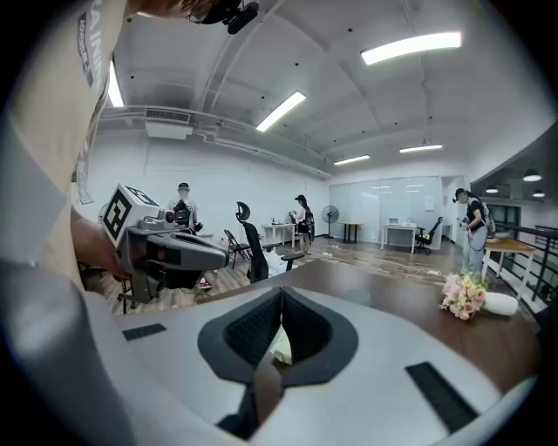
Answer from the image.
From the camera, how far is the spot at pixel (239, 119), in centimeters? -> about 288.7 centimeters
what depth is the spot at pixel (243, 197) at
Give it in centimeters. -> about 357.0 centimeters
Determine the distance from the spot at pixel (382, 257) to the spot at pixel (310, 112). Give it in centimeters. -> about 417.2 centimeters
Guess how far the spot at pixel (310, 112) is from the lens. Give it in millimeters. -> about 2783 millimeters
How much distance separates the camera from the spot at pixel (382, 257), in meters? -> about 2.831 meters
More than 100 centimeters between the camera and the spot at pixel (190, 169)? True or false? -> true
